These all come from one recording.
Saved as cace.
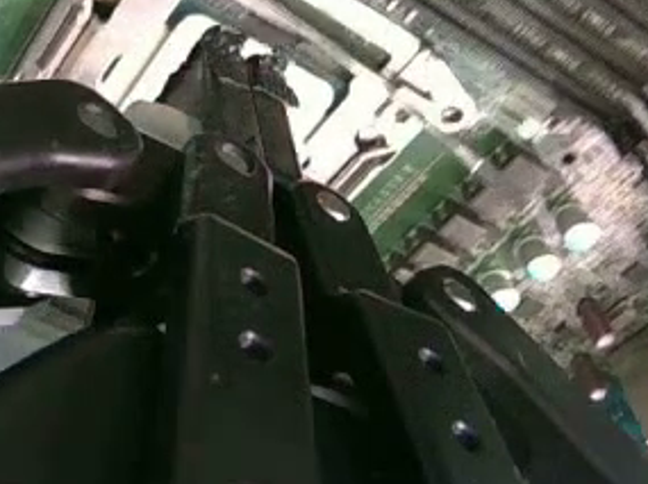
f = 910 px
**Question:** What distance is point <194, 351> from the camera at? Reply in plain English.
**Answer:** Around 3.1 inches.

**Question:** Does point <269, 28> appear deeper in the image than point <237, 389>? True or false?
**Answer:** true

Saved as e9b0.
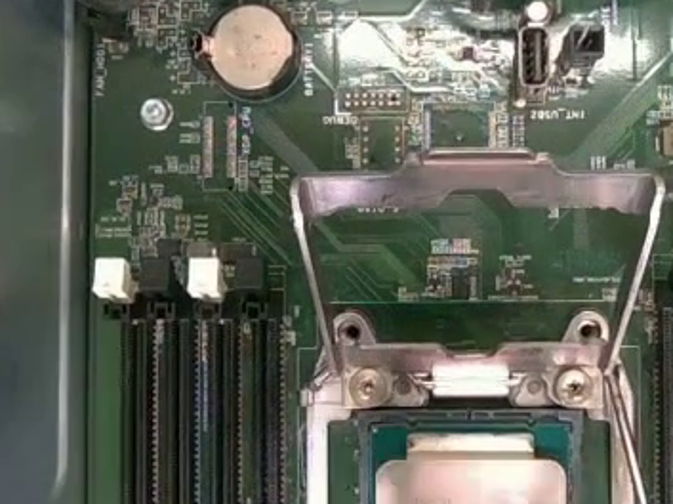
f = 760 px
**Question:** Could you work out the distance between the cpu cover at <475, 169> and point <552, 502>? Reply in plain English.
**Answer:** I'd say 3.3 inches.

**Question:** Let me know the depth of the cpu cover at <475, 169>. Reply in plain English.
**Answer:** Its depth is about 4.6 inches.

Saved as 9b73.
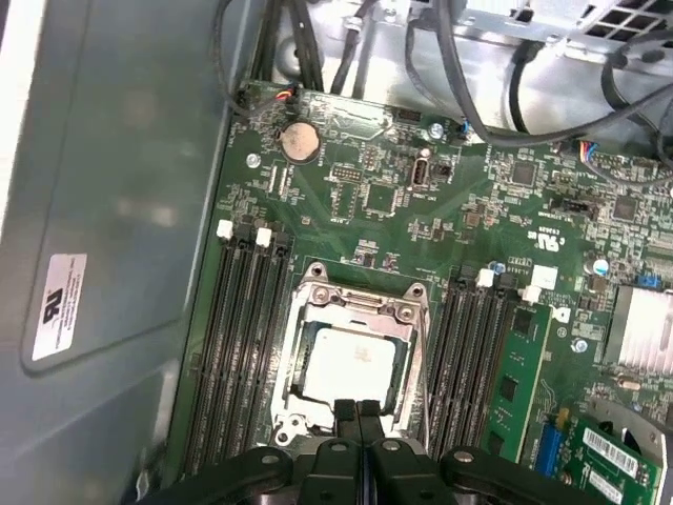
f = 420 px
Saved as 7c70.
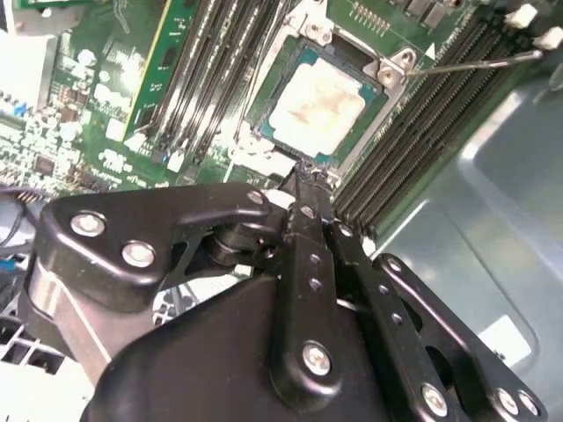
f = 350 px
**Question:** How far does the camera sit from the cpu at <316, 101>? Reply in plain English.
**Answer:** Roughly 7.4 inches.

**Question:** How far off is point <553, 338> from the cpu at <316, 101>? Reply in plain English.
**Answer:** It's about 5.8 inches.

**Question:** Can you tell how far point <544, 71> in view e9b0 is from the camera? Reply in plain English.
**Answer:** Approximately 6.5 inches.

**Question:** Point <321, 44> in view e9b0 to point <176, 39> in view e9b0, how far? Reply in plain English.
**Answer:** Just about 1.4 inches.

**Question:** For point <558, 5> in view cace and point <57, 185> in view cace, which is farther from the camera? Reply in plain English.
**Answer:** Point <558, 5> in view cace.

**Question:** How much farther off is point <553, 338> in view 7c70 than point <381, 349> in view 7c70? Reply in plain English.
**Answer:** Point <553, 338> in view 7c70 is 2.0 inches farther back.

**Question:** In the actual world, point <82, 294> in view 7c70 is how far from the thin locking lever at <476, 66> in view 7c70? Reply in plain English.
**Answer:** Around 6.2 inches.

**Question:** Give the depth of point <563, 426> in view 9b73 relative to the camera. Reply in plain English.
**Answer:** Depth: 8.5 inches.

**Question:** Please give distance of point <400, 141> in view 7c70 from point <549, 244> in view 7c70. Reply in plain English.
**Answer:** I'd say 3.7 inches.

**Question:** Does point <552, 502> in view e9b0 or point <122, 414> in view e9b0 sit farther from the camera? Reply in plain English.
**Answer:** Point <122, 414> in view e9b0 is the farther one.

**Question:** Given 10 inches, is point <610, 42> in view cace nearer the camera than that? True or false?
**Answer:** true

